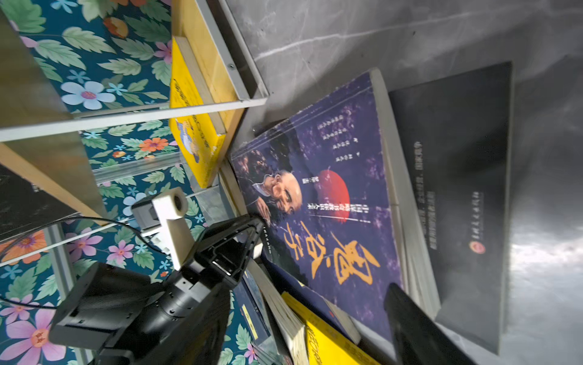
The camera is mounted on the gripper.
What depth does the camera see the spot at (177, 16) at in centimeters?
26.8 cm
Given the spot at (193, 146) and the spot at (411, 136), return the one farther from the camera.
the spot at (193, 146)
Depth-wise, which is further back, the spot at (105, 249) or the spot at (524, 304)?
the spot at (105, 249)
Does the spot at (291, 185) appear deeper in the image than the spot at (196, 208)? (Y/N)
N
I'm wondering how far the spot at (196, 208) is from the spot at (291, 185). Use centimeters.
77.1 cm
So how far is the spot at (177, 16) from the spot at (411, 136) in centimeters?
32.4 cm
